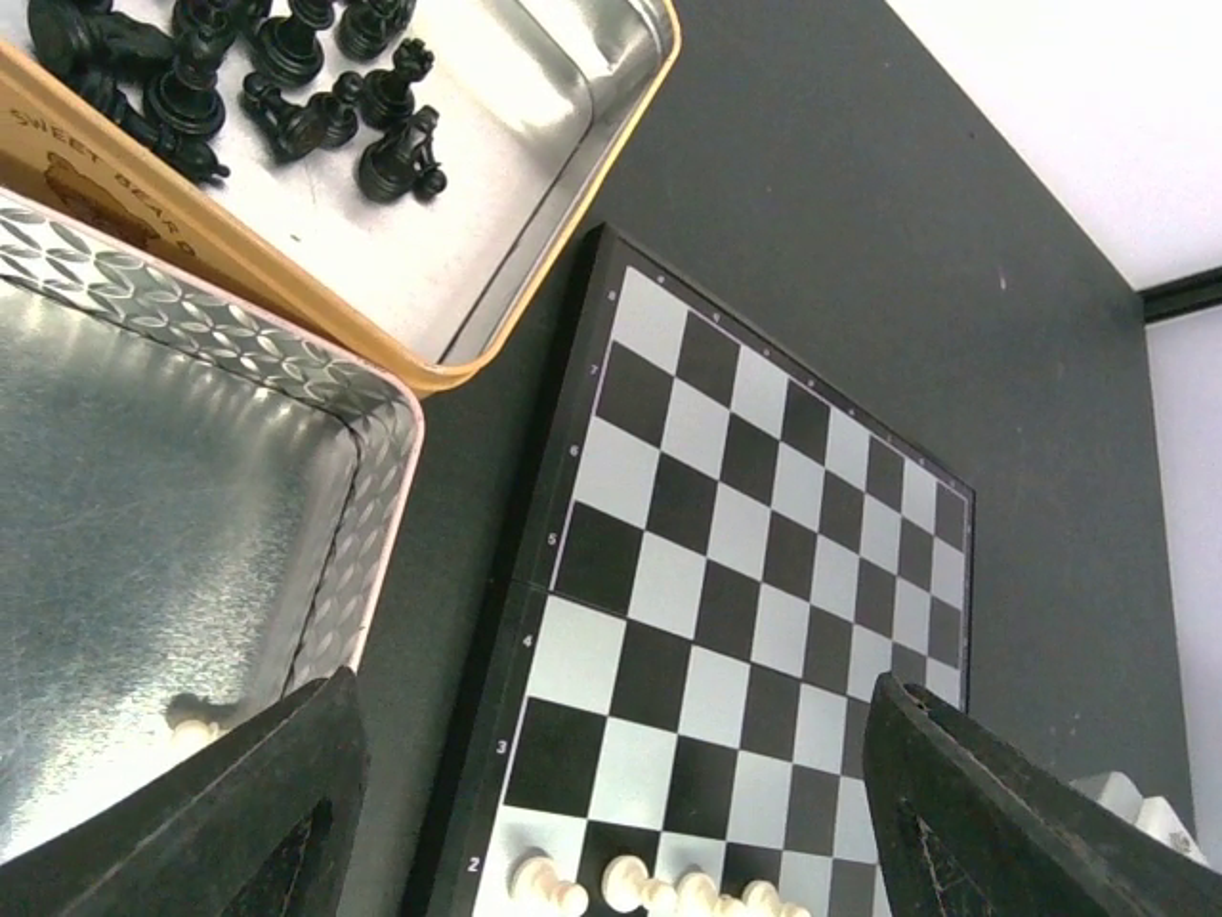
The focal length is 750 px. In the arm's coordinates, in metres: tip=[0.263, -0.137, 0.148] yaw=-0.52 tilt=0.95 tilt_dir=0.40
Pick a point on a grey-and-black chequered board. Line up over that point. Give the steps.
Grey-and-black chequered board: at (739, 549)
Spot straight below the gripper: (290, 688)
Gap right in the image ~ 0.160 m
Gap up in the image ~ 0.051 m
Image right, in the arm's axes = (cos(yaw), sin(yaw)) = (cos(-0.52), sin(-0.52)) = (0.868, -0.497)
Image up, in the arm's axes = (-sin(yaw), cos(yaw)) = (0.497, 0.868)
Move = gap right * image right + gap up * image up = 0.160 * (0.868, -0.497) + 0.051 * (0.497, 0.868) = (0.164, -0.035) m
Goal = tip + move = (0.263, -0.137) + (0.164, -0.035) = (0.427, -0.172) m
Distance to move = sqrt(0.164**2 + (-0.035)**2) = 0.168 m
Already lined up (within 0.02 m)? 0.168 >= 0.02, so no
